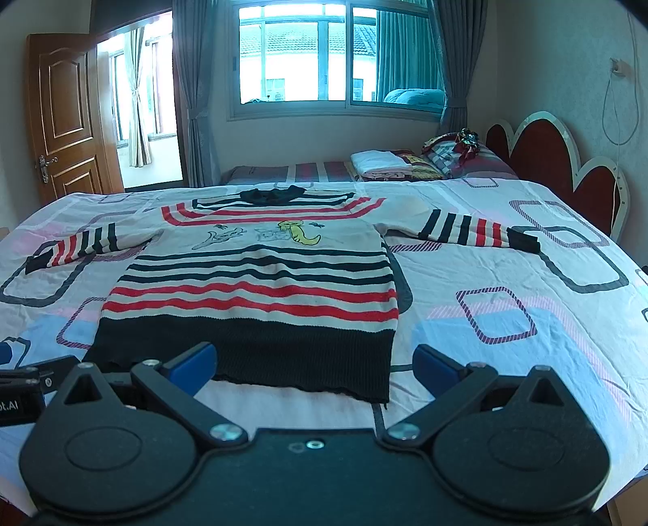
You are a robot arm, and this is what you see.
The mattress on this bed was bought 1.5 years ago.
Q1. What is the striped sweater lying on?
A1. The bed

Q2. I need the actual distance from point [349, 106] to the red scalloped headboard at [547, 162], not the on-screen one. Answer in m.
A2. Around 1.47 m

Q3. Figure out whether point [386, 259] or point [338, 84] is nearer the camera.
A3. Point [386, 259]

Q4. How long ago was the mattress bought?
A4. 1.5 years ago

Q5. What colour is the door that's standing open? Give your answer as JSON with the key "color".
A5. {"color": "brown"}

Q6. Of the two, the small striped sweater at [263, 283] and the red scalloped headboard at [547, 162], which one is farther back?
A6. The red scalloped headboard

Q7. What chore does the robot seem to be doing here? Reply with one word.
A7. Folding

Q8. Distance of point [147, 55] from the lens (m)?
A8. Around 2.55 m

